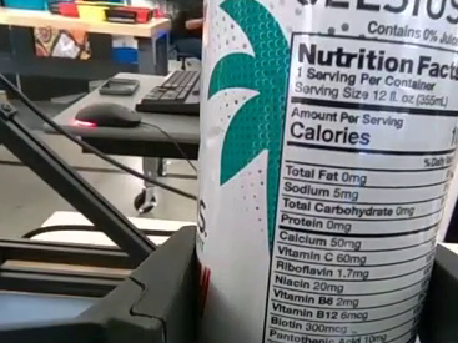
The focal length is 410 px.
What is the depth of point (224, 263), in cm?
7.9
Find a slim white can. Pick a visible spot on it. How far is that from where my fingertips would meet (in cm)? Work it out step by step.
Where the fingertips would meet: at (313, 256), depth: about 10.9 cm
Slim white can: at (340, 40), depth: about 6.4 cm
Forward = object depth - fingertip depth = 6.4 - 10.9 = -4.5 cm
Right of the fingertips: about 0.0 cm
Down from the fingertips: about -4.2 cm
Total distance = sqrt(forward^2 + right^2 + down^2) = sqrt((-4.5)^2 + 0.0^2 + (-4.2)^2) = 6.2 cm
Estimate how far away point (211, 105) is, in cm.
7.6
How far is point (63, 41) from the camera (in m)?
2.547
